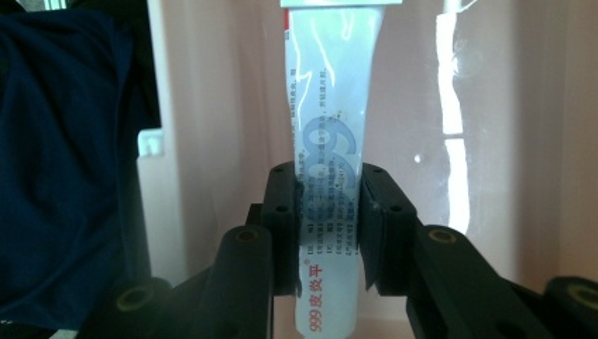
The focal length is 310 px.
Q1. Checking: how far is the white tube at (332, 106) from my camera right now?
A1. 8.5 cm.

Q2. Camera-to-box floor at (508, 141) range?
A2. 16.9 cm.

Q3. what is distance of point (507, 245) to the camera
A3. 17.6 cm.

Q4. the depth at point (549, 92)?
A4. 16.1 cm.

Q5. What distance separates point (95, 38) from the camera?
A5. 28.7 cm.

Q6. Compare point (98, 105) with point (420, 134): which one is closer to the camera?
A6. Point (420, 134).

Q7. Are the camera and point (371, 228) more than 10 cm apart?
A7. No.

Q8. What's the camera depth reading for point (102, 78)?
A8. 26.6 cm.

